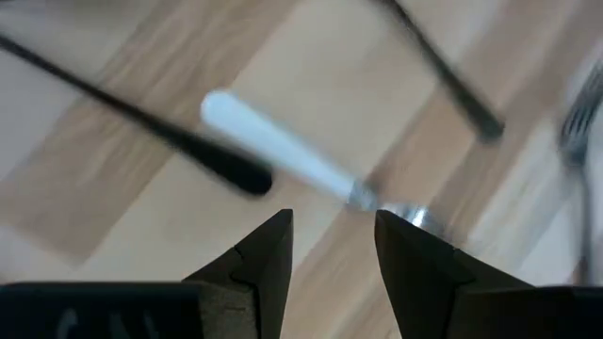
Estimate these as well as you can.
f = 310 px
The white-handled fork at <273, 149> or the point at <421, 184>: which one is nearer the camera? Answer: white-handled fork at <273, 149>
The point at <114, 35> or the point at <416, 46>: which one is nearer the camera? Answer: point at <114, 35>
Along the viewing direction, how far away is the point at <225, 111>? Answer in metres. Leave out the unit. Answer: 0.145
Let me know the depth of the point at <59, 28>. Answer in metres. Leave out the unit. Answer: 0.127
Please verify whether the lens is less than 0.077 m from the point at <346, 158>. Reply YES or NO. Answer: NO
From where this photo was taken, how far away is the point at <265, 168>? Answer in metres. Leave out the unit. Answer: 0.152
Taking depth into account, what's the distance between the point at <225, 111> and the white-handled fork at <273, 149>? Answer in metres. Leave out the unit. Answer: 0.029
